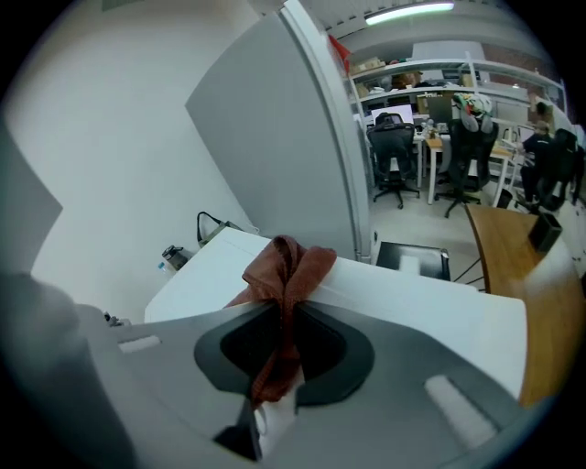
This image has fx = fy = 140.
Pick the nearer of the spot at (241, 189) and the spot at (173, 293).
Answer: the spot at (173, 293)
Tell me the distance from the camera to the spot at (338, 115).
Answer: about 253 millimeters
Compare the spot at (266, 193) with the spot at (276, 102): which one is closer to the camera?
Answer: the spot at (276, 102)
